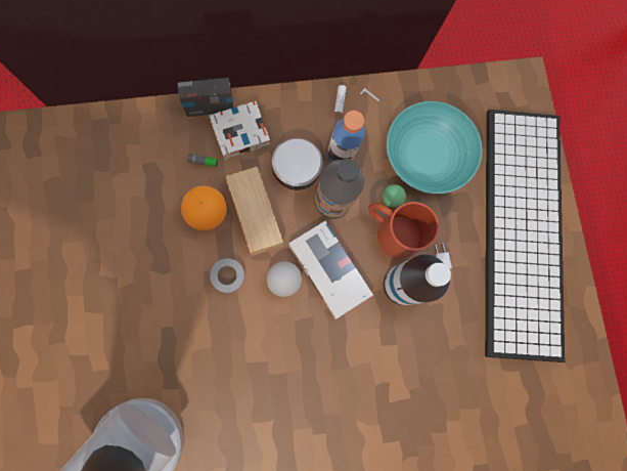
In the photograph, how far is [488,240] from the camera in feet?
2.763

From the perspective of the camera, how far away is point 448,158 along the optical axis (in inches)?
34.32

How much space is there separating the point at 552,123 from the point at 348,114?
410mm

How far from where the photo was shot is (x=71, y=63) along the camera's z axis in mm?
1285

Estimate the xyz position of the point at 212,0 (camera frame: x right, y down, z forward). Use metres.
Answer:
(-0.236, -0.544, 1.127)

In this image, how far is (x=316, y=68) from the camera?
150.5 cm

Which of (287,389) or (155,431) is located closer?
(155,431)

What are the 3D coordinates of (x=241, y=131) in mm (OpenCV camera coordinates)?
(-122, -177, 826)

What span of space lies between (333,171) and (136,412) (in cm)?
44.0

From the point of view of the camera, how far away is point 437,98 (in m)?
0.895

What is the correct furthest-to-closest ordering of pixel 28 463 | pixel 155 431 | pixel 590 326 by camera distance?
1. pixel 590 326
2. pixel 28 463
3. pixel 155 431

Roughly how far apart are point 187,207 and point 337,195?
0.781 ft

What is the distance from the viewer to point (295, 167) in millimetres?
813

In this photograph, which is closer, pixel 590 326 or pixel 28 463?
pixel 28 463

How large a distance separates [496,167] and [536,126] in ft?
0.366

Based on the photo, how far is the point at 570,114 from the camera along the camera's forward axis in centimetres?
170.0

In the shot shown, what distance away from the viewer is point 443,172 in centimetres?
86.6
